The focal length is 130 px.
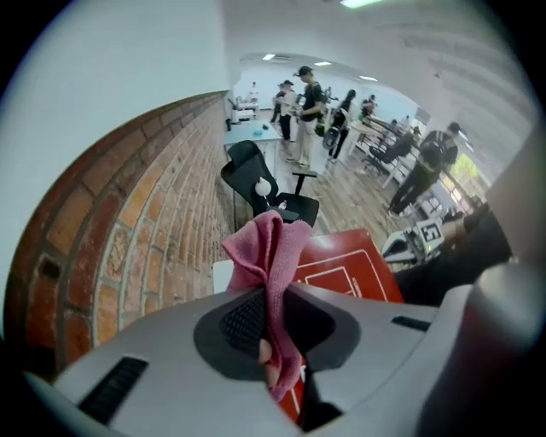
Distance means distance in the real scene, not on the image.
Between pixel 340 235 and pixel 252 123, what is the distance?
292.6cm

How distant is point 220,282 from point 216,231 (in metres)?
0.36

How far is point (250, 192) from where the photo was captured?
1156 millimetres

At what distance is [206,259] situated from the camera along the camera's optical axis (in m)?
0.60

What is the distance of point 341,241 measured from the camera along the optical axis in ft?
0.51

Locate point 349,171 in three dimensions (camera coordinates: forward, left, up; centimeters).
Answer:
(251.6, -171.7, 106.2)

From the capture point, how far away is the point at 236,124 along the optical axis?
2.24 meters

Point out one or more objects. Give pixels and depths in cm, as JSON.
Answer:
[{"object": "pink cloth", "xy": [275, 247], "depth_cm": 10.0}]

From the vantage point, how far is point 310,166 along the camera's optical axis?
2580mm

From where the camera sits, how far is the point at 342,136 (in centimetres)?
263.9

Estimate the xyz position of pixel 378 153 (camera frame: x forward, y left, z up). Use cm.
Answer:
(228.6, -246.1, 152.3)

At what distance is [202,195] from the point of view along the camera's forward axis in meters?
0.72

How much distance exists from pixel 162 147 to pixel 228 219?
1016 mm

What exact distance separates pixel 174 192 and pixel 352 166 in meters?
3.37

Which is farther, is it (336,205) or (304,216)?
(336,205)

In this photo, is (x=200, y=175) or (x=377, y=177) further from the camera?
(x=377, y=177)

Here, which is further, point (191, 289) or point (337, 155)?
point (337, 155)

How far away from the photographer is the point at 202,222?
659mm
